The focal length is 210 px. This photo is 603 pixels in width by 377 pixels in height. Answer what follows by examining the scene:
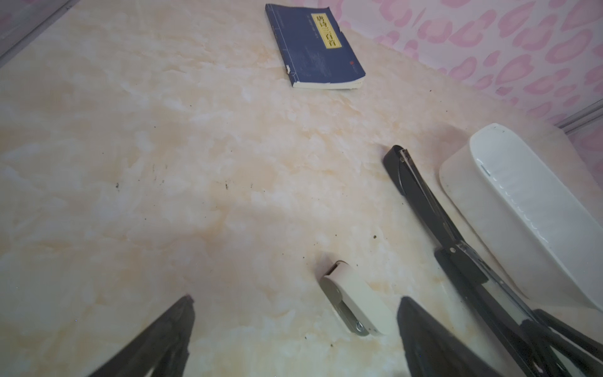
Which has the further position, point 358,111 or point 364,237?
point 358,111

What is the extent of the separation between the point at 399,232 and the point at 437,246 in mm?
60

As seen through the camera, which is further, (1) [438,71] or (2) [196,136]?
(1) [438,71]

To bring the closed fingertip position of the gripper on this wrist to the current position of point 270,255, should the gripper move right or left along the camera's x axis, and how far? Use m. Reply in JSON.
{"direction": "left", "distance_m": 0.022}

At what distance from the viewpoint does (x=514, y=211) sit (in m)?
0.257

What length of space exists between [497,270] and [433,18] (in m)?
0.490

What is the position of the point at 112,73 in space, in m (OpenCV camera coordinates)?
(-0.204, -0.122, 0.239)

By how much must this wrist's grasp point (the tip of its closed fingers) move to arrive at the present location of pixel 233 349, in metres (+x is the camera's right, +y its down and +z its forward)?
(-0.048, 0.071, 0.076)

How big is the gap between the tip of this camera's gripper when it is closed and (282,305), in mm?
113

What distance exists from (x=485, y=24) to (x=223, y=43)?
0.567 m

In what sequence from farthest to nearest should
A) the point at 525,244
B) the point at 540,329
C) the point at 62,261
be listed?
the point at 525,244 > the point at 540,329 > the point at 62,261

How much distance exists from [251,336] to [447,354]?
0.156 m

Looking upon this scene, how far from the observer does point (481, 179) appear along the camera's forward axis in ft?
0.904

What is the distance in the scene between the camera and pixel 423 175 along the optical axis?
0.334 metres

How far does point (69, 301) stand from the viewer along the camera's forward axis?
0.152m

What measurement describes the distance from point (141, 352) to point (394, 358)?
0.230 m

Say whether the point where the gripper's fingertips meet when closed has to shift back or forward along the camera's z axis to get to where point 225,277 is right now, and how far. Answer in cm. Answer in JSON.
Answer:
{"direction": "forward", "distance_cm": 9.6}

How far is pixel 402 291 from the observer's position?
238 mm

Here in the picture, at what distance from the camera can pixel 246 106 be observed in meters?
0.280

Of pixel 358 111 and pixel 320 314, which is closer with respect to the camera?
pixel 320 314

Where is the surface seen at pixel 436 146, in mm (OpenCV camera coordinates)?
(257, -69, 379)

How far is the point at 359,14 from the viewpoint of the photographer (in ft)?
1.553

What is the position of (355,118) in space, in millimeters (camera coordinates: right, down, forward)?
(99, -105, 341)

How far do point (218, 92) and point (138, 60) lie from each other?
9.8 centimetres

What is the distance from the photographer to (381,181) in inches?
11.81

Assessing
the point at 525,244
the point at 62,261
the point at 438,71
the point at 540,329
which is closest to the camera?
the point at 62,261

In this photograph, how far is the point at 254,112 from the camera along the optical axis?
280 millimetres
